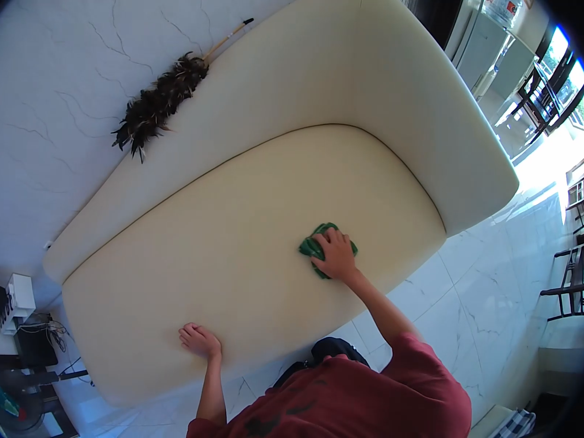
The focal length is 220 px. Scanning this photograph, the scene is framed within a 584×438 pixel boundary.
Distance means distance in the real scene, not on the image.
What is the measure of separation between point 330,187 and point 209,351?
594mm

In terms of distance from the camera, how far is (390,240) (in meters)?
0.636

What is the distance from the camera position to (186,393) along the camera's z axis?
0.535m

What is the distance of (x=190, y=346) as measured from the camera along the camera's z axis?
517mm

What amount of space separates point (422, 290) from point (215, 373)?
3.248ft

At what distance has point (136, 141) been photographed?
1.667ft

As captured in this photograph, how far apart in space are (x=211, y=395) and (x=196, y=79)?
2.696 feet

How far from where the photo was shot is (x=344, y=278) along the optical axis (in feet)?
1.789

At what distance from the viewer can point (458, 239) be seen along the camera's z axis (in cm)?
100.4

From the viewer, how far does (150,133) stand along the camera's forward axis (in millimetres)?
511

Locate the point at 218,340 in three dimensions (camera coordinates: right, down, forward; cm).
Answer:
(-20.4, 34.6, 54.4)

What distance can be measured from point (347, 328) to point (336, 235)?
1.969 ft

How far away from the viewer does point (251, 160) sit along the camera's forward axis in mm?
686

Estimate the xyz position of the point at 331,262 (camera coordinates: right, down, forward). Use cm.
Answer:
(10.2, 11.0, 56.2)

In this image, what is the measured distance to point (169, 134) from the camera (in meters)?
0.555

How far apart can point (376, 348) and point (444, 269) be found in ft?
1.762

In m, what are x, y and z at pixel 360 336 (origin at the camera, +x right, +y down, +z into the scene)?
(0.337, 0.556, 0.931)
